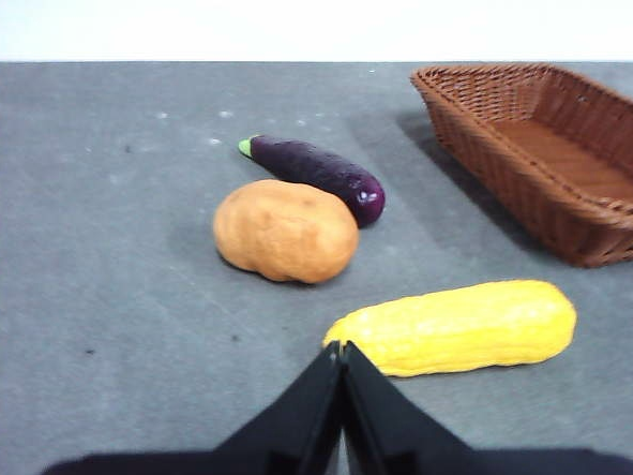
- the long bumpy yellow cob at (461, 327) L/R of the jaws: Right
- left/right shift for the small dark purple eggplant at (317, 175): Left by 1.8cm
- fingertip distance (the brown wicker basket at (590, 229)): 24.2cm
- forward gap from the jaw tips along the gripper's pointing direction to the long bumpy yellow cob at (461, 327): 9.9cm
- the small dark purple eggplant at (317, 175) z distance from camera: 37.2cm
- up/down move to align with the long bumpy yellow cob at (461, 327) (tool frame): Down by 4.5cm
